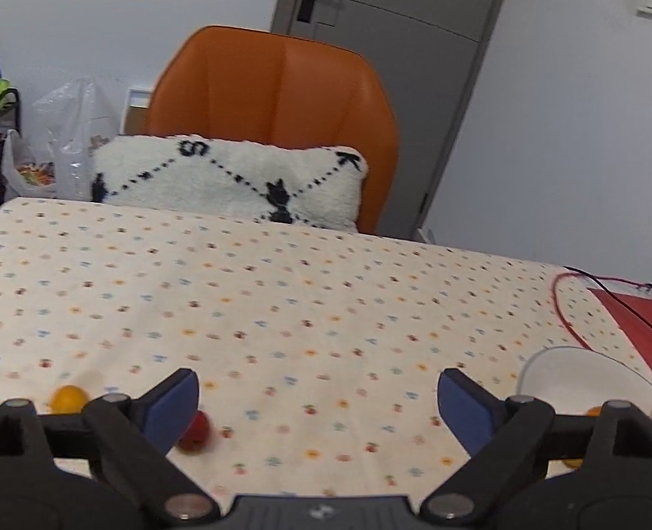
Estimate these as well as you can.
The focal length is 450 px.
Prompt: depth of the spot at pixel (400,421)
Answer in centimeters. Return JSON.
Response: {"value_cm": 28.2}

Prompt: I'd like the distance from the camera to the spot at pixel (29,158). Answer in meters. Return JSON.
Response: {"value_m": 1.502}

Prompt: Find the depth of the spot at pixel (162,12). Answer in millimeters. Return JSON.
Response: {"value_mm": 1412}

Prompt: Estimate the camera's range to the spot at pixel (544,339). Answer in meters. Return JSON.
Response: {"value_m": 0.409}

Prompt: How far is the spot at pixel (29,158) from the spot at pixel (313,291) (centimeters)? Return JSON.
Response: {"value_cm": 170.3}

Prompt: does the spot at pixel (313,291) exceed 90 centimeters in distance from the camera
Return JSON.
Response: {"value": false}

